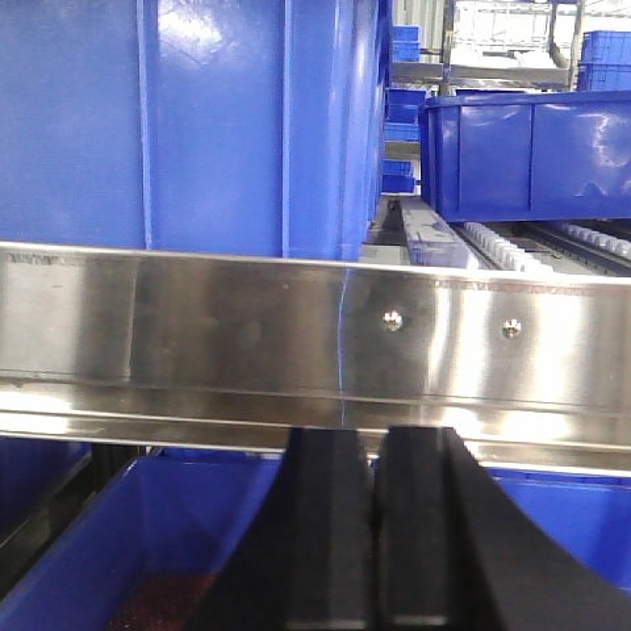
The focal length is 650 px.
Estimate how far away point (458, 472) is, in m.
0.10
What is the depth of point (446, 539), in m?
0.09
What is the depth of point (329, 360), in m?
0.32
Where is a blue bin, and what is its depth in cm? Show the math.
Position in the image: (571, 154)
Edges: (598, 93), (600, 218)
Apparent size = √((600 − 598)² + (218 − 93)²) = 125 px
Physical size ≈ 16.7 cm
Distance = focal length × physical size ÷ apparent size = 650 × 16.7 ÷ 125 = 86.8 cm
